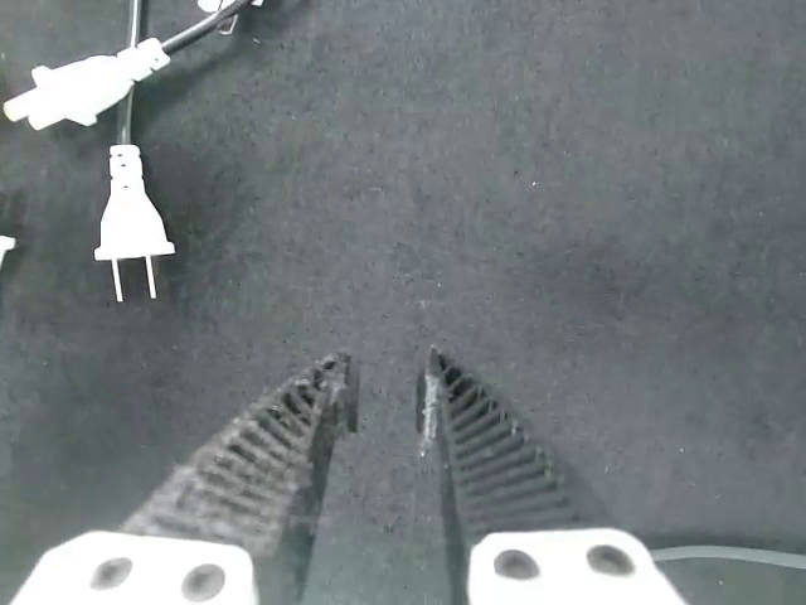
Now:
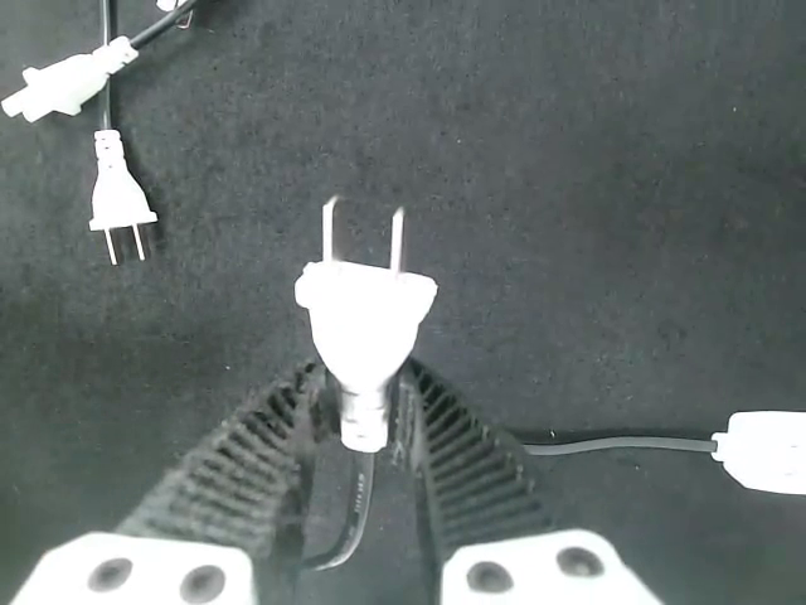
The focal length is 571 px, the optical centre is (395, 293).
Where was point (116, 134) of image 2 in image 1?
[135, 150]
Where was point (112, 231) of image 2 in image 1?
[121, 262]
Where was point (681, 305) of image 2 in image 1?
[783, 391]
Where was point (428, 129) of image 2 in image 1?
[499, 167]
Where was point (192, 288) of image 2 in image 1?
[207, 333]
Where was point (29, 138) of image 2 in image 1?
[34, 148]
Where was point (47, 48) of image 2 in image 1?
[63, 47]
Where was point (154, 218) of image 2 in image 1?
[171, 250]
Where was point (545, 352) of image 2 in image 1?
[620, 436]
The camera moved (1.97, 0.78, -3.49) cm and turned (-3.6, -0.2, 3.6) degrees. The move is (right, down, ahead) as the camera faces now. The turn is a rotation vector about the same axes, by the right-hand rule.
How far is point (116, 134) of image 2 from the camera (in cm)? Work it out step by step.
Match in image 1: (135, 150)
Lens distortion: small
Corrected for the turn = (135, 150) rotated by (3.6, 0.2, -3.6) degrees = (123, 128)
Parallax in x = 123 - 116 = 7 px, too small to triangulate
Depth ≈ 22.4 cm
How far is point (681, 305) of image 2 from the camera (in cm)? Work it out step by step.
Match in image 1: (783, 391)
Lens distortion: small
Corrected for the turn = (783, 391) rotated by (3.6, 0.2, -3.6) degrees = (787, 330)
Parallax in x = 787 - 681 = 106 px
Pixels from centre = 787 - 395 = 392 px
Depth = (focal length · move right - pixels from centre · move ahead) / parallax = (571 · 1.97 - 392 · (-3.49)) / 106 = (1124.87 - (-1368.08)) / 106 = 2492.95 / 106 = 23.5 cm
